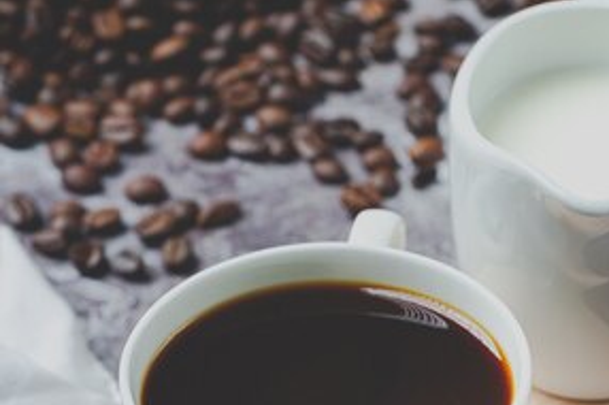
Checking: how far is the white ceramic jar at 603,241 from pixel 531,33?

3 inches.

Compute the depth of the black coffee in cup in camera coordinates.

28 inches.

The white ceramic jar at 603,241 — depth?

29 inches.

Of pixel 43,50 and pixel 531,33, which sits deeper in the scene?

Pixel 43,50.

